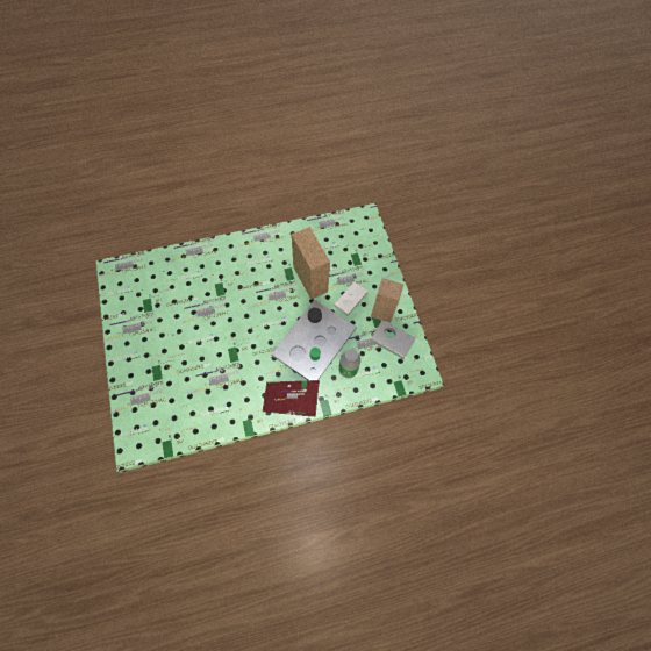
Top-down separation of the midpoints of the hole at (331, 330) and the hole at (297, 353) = 0.11m
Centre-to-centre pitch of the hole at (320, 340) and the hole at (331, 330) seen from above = 0.04m
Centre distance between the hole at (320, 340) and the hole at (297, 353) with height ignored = 0.07m
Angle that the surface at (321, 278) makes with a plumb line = 0°
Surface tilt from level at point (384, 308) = 90°
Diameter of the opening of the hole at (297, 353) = 0.04m
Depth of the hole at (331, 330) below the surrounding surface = 0.01m
